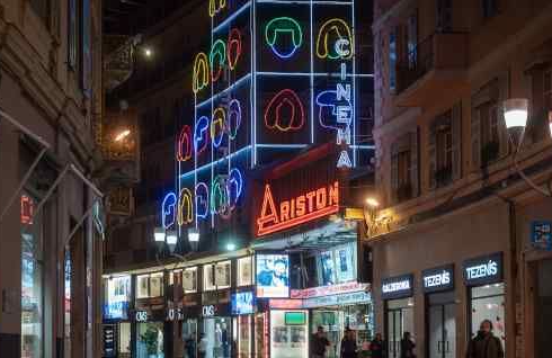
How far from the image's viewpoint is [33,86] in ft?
62.3

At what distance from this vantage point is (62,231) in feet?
72.5

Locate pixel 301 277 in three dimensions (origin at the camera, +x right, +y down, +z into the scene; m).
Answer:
(1.23, 4.79, 59.77)

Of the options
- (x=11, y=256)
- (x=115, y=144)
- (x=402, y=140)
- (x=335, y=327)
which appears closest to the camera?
(x=11, y=256)

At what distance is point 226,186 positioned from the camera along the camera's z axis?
2429 inches

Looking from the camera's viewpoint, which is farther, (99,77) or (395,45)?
(395,45)

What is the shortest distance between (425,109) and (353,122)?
56.5 feet

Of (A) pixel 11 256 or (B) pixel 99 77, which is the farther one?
(B) pixel 99 77

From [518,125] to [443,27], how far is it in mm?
16707

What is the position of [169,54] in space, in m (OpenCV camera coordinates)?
(-6.46, -7.55, 74.53)

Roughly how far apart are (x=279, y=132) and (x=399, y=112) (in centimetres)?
1826

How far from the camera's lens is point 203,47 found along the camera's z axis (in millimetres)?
68627

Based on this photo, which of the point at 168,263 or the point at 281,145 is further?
the point at 168,263

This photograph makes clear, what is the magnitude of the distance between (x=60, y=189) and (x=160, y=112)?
53843mm

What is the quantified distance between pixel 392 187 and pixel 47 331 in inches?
878

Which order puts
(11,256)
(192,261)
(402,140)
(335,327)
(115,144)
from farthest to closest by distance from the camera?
(192,261) → (335,327) → (402,140) → (115,144) → (11,256)

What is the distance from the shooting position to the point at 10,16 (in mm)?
17508

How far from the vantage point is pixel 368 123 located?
56.4 metres

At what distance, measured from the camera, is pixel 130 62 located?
37831 millimetres

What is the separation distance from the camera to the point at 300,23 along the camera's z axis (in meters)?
58.8

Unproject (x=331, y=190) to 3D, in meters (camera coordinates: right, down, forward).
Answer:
(2.15, 0.46, 47.61)

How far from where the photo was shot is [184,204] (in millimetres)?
69261

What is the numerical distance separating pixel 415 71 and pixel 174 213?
3611 cm
